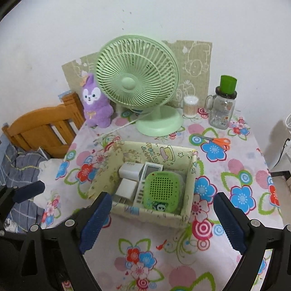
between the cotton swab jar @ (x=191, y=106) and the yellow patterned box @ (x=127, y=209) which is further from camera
cotton swab jar

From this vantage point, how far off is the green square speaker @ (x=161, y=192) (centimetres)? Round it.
28

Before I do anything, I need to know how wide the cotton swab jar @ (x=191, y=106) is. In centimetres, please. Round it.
5

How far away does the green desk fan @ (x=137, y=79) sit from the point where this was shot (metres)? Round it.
0.27

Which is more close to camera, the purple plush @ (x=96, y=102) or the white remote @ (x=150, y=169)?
white remote

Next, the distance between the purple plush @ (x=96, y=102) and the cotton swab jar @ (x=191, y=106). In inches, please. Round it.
14

